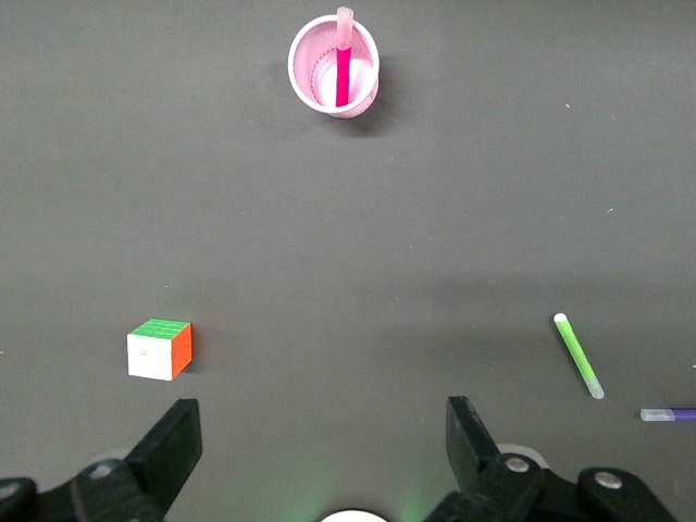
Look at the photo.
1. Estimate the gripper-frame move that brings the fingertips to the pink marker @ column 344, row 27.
You'd move 0.003 metres right, 0.269 metres up and 0.263 metres forward.
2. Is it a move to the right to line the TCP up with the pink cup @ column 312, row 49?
No.
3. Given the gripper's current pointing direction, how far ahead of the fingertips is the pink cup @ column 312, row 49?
Around 0.310 metres to go.
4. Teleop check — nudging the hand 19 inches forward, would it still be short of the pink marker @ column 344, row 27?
No.
